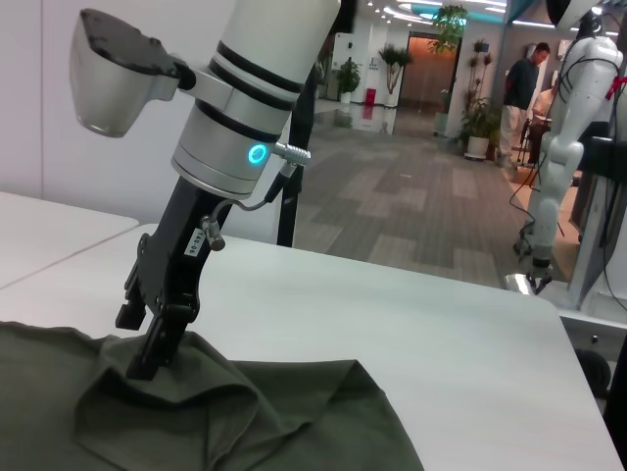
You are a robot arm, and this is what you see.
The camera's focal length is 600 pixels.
The spot at pixel 359,71 lies at roughly 6.54m from the camera.
Between the spot at pixel 554,153 and the spot at pixel 212,325, the nearer to the camera turns out to be the spot at pixel 212,325.
A straight line from the spot at pixel 554,153 to the spot at pixel 212,325 would be 1.66m long.
Depth comparison of the spot at pixel 473,273 and the spot at pixel 412,298: the farther is the spot at pixel 473,273.
From the viewpoint of this photo, the spot at pixel 310,222 is 3.50m away.
Straight-line distance, the spot at pixel 473,273 to the spot at pixel 359,71: 4.15m.
In this image, the depth of the spot at pixel 624,40 is roughly 2.06m.
